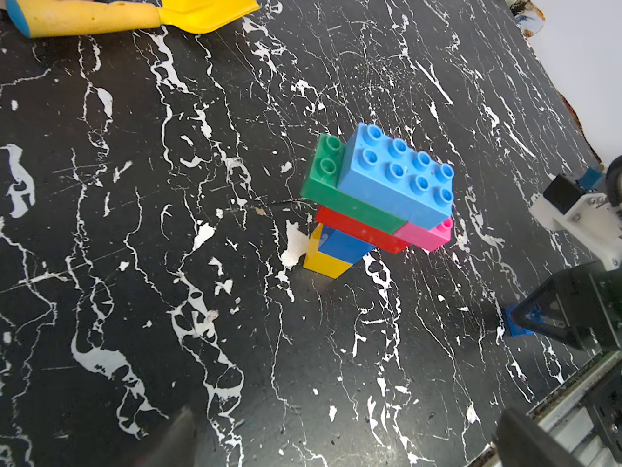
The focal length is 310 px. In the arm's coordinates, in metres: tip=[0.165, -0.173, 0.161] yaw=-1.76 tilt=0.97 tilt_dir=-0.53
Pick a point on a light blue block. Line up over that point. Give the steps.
Light blue block: at (377, 198)
Spot straight below the gripper: (256, 410)
Gap right in the picture ~ 0.030 m
Gap up in the picture ~ 0.099 m
Picture right, in the arm's axes = (cos(yaw), sin(yaw)) = (cos(-1.76), sin(-1.76)) = (-0.188, -0.982)
Picture up, in the arm's axes = (-sin(yaw), cos(yaw)) = (0.982, -0.188)
Move = gap right * picture right + gap up * picture up = 0.030 * (-0.188, -0.982) + 0.099 * (0.982, -0.188) = (0.092, -0.048) m
Target = tip + move = (0.165, -0.173) + (0.092, -0.048) = (0.257, -0.221) m
Length of the move = sqrt(0.092**2 + (-0.048)**2) = 0.104 m
Lined up to begin with (within 0.02 m)? 0.104 >= 0.02, so no
